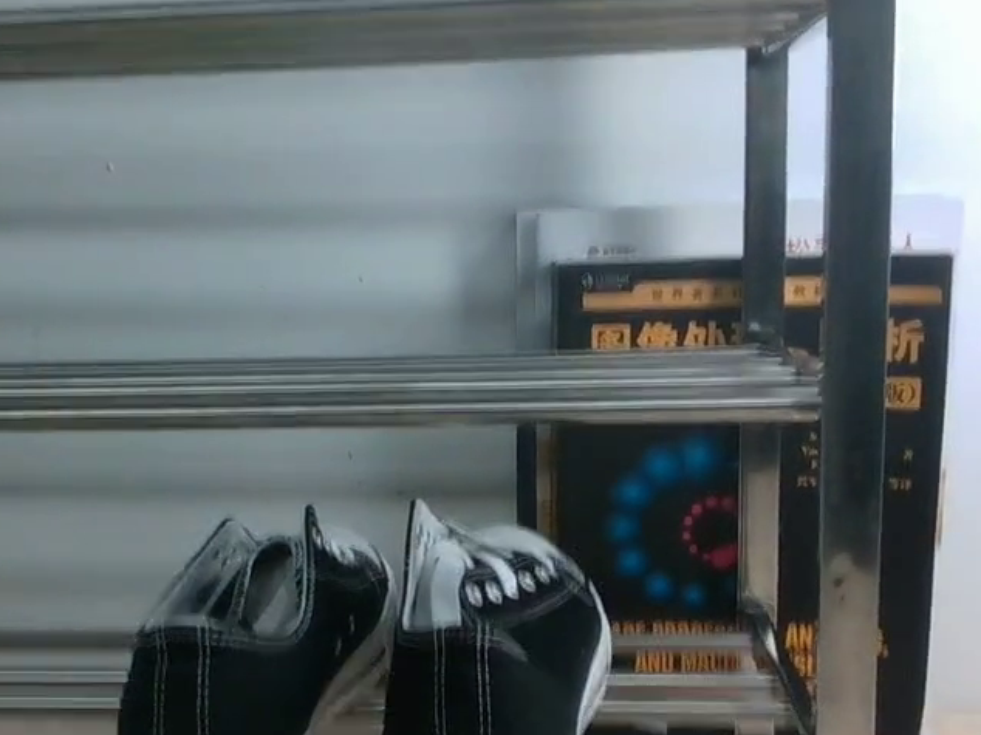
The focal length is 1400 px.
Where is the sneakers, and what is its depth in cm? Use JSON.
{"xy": [237, 690], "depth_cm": 47.8}
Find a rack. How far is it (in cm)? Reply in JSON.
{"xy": [51, 396], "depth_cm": 63.5}
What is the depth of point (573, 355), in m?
0.701
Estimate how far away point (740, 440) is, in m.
0.715
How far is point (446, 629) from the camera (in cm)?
47.9
